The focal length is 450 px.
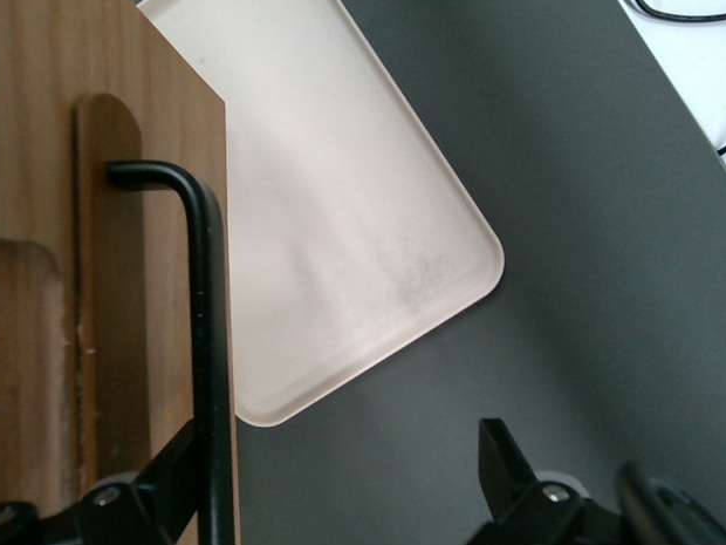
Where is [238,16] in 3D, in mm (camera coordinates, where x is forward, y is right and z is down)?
(402, -111, -228)

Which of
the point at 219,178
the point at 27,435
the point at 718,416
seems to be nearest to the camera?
the point at 27,435

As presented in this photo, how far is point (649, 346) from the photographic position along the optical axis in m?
0.36

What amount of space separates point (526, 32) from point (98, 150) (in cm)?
36.1

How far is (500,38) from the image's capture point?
1.237 ft

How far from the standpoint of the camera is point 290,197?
15.58 inches

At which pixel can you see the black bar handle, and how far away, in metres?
[203, 343], 0.128 metres

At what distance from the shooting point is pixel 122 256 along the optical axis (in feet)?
0.49

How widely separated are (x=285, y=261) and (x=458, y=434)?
0.21 m

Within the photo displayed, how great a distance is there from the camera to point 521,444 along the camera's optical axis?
375mm

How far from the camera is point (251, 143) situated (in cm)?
40.0

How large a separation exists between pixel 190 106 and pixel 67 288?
12.0 centimetres

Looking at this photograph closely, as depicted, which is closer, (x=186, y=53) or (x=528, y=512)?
(x=528, y=512)

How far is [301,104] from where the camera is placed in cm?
39.5

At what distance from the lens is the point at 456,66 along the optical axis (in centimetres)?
38.1

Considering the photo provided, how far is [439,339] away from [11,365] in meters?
0.31

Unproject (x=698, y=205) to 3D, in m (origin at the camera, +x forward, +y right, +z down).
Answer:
(0.360, 0.274, -0.054)

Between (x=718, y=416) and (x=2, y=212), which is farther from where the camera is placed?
(x=718, y=416)
